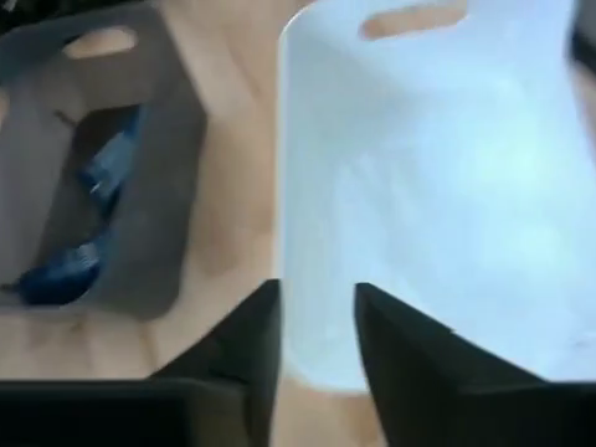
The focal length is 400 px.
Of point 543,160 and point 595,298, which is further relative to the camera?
point 543,160

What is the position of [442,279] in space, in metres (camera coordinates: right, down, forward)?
(0.079, 0.031, 0.223)

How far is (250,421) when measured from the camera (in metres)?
0.062

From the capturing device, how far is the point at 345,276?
0.235 m

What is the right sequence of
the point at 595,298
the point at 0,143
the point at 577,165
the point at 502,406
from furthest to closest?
the point at 0,143, the point at 577,165, the point at 595,298, the point at 502,406

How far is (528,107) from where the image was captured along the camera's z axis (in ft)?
0.792

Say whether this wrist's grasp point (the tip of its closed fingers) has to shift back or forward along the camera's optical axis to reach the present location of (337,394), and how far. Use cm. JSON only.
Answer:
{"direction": "forward", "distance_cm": 10.3}

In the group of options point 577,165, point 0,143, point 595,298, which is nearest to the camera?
point 595,298

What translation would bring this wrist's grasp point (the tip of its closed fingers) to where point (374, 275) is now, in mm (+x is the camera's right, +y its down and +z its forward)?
(38, 9, 123)

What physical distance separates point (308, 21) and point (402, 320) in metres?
0.183

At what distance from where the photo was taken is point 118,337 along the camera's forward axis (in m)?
0.253

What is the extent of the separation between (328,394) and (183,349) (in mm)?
91

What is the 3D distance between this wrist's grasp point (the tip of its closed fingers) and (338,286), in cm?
12.6

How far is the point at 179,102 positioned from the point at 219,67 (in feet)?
0.283

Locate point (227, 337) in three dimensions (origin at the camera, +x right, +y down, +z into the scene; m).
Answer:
(-0.013, 0.020, 0.072)

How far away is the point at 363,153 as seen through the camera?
262 millimetres

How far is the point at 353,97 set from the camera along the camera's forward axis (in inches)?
10.17

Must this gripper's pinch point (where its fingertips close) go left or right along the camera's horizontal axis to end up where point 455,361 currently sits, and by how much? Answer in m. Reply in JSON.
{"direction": "right", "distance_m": 0.019}

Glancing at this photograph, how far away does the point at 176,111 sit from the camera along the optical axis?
253 millimetres

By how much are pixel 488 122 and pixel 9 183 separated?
1.055ft

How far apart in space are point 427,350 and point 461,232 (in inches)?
7.00

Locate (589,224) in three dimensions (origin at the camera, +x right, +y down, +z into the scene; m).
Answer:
(0.153, 0.000, 0.216)

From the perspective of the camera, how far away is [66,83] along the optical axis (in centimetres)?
30.4

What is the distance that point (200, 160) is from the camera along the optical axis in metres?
0.292

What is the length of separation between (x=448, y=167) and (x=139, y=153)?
0.180 meters

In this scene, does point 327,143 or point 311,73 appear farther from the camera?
point 327,143

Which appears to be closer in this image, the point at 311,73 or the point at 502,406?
the point at 502,406
